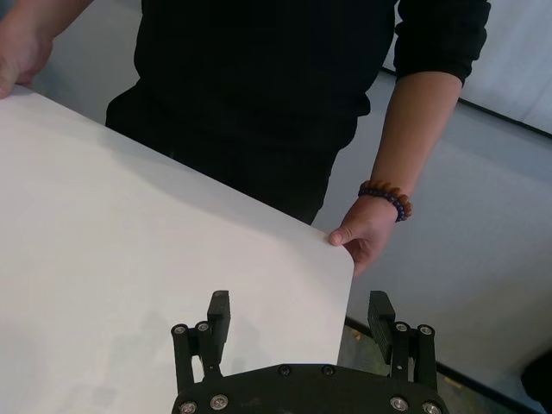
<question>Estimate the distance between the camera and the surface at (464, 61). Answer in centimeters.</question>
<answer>Approximately 46.8 cm</answer>
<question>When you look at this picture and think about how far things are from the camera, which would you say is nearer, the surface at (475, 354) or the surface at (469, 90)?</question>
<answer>The surface at (469, 90)</answer>
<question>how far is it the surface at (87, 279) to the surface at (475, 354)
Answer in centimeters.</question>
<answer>Approximately 157.7 cm</answer>
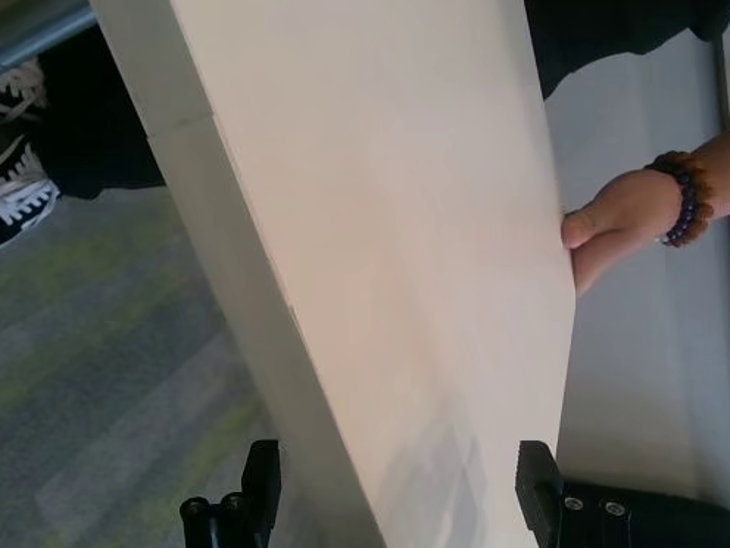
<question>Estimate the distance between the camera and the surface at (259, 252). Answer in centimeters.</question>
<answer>Approximately 11.0 cm</answer>
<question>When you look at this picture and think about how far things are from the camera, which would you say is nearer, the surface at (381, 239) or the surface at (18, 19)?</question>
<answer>The surface at (381, 239)</answer>
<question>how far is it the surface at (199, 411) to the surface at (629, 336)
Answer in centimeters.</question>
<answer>Approximately 98.9 cm</answer>
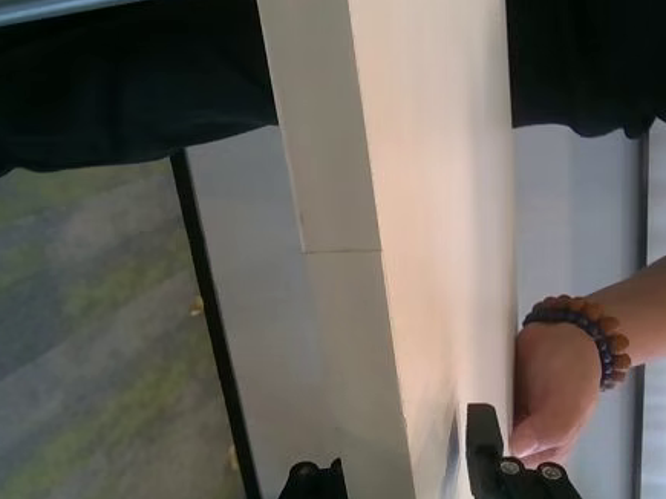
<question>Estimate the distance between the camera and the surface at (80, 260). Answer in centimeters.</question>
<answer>Approximately 113.1 cm</answer>
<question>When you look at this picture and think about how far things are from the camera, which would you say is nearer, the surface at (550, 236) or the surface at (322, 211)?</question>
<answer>The surface at (322, 211)</answer>
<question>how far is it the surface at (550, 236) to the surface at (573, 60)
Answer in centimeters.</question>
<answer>Approximately 73.5 cm</answer>
